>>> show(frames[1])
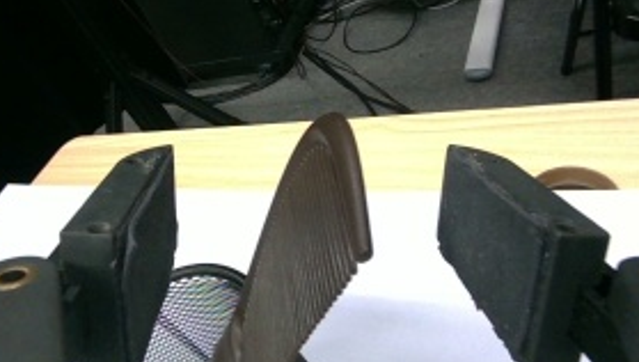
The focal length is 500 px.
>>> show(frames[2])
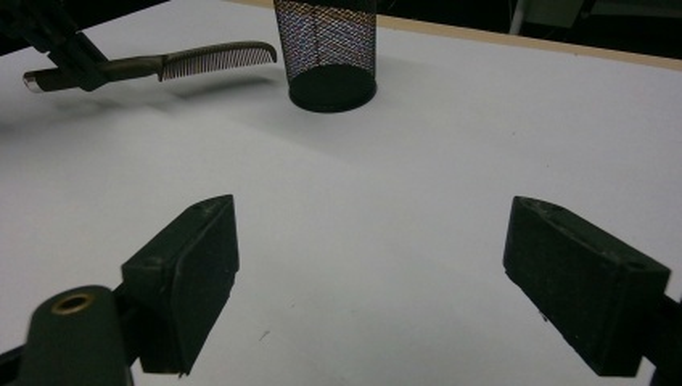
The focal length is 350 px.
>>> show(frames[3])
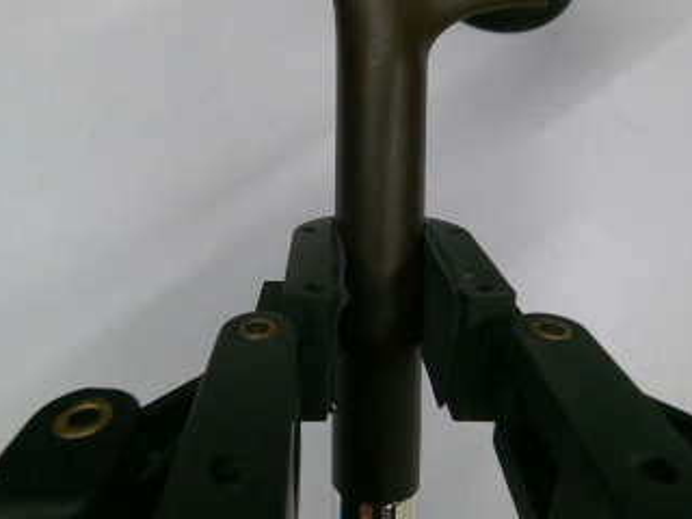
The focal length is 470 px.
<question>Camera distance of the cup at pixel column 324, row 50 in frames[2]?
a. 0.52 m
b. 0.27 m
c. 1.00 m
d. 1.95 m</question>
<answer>b</answer>
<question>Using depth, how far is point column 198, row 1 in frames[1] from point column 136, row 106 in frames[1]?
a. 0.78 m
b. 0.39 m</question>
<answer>b</answer>
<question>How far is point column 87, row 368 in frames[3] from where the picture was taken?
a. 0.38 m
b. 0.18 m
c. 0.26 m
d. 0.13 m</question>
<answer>b</answer>
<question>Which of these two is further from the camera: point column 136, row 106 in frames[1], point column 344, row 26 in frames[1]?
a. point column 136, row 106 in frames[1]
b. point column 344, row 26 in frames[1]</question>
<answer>b</answer>
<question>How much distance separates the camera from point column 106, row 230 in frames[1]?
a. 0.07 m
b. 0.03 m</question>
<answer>a</answer>
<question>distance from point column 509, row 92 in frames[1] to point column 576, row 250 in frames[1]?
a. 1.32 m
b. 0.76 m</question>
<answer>a</answer>
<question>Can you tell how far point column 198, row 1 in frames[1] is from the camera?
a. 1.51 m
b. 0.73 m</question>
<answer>a</answer>
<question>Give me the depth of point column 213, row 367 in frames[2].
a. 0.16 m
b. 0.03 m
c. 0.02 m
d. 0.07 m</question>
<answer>a</answer>
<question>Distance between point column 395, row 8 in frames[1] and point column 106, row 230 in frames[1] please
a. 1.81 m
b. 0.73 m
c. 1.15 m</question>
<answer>a</answer>
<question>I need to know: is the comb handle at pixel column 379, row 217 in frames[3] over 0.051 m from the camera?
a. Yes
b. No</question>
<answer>a</answer>
